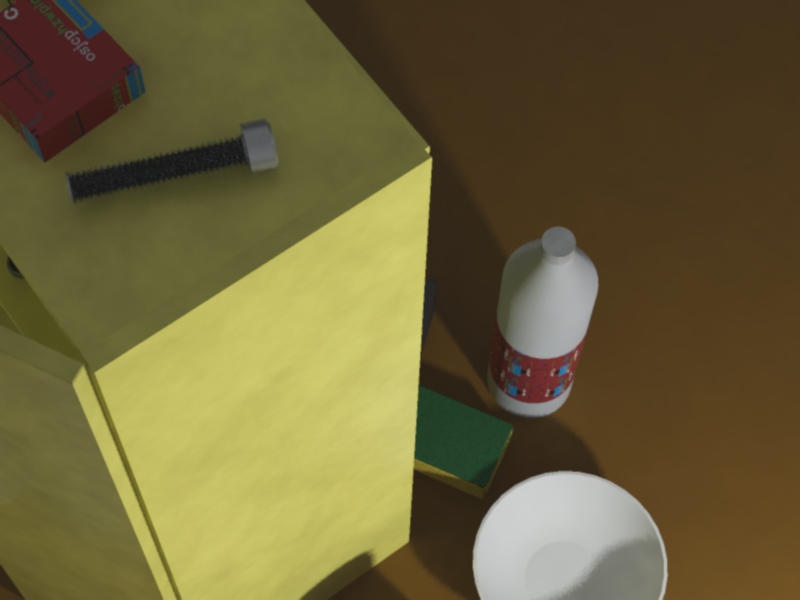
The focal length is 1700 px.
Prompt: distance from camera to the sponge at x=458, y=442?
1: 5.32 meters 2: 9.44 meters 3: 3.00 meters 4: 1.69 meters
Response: 4

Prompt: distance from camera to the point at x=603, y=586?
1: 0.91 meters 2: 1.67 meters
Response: 2

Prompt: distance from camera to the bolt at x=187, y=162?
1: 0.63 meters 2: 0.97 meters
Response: 2

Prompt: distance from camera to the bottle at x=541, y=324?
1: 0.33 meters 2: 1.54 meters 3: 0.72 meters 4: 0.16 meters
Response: 2

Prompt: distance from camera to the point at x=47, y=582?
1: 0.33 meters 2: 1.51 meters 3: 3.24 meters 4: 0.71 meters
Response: 2

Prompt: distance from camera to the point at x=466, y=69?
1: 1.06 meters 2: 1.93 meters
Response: 2

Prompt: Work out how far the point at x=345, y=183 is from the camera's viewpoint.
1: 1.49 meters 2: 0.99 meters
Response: 2

